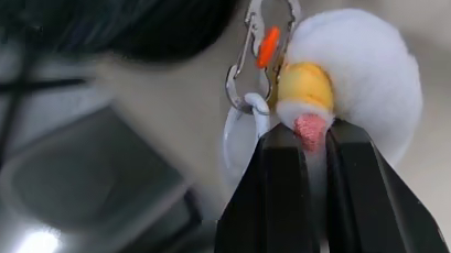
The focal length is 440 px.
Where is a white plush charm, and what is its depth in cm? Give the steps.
Position in the image: (350, 69)
Opposite edges: (281, 74), (421, 92)
Size in pixels = √((421 − 281)² + (92 − 74)²) = 141 px
Actual size ≈ 3.1 cm
Depth = focal length × actual size ÷ size in pixels = 440 × 3.1 ÷ 141 = 9.7 cm
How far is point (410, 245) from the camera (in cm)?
6.3
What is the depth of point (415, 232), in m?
0.065
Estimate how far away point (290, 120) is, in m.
0.086
